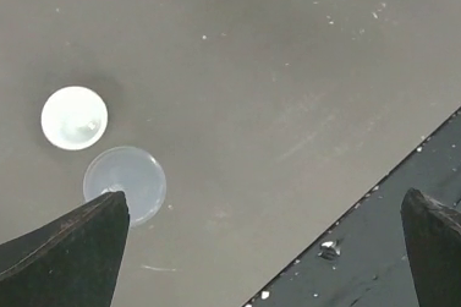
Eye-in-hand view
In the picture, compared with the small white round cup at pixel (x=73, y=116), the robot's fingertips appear lower.
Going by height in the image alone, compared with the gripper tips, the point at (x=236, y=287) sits lower.
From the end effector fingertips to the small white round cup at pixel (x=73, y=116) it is 24.3 centimeters.
